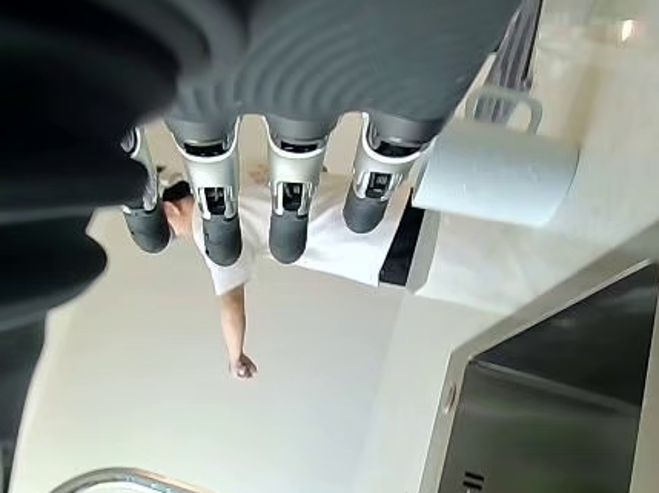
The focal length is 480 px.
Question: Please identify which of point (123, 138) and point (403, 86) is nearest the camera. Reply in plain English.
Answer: It's point (123, 138).

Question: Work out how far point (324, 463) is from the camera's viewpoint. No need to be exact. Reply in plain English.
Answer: Maybe 1.20 metres.

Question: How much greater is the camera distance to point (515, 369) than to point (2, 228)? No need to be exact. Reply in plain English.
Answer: My estimate is 0.49 metres.

